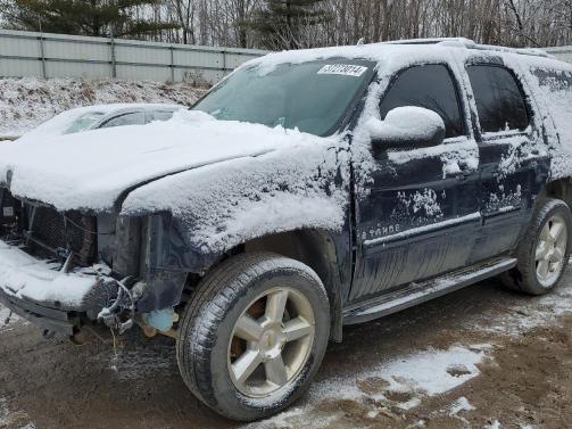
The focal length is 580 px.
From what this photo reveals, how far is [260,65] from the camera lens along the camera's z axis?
171 inches

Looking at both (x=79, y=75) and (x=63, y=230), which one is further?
(x=79, y=75)

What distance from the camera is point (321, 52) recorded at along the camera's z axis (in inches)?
158

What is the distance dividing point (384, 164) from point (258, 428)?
5.26 ft

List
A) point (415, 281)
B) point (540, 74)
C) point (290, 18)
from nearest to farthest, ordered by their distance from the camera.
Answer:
point (415, 281), point (540, 74), point (290, 18)

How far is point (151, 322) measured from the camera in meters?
2.73

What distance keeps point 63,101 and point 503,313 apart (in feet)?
74.6

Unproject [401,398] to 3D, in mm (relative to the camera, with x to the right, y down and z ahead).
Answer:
(644, 1023, 3202)

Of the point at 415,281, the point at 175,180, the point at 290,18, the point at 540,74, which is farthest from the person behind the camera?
the point at 290,18

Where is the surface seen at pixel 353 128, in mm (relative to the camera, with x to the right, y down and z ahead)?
(375, -482, 3276)

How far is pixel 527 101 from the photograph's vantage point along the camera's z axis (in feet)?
14.9

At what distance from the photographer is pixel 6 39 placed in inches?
923

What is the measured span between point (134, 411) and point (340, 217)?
1.51m

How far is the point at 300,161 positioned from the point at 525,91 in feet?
7.99

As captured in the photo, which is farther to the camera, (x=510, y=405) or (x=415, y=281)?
(x=415, y=281)

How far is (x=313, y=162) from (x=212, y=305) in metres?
0.92

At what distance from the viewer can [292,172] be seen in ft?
9.76

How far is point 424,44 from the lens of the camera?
4.00 meters

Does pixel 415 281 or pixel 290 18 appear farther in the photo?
pixel 290 18

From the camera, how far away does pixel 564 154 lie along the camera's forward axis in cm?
476

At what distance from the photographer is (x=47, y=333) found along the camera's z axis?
319cm

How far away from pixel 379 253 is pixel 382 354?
807 millimetres

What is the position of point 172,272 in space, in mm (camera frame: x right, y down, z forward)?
(-509, 260, 2598)
